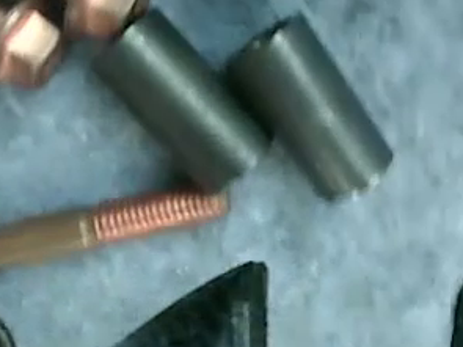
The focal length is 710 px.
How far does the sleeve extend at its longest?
3.5 centimeters
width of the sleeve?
1.7 centimeters
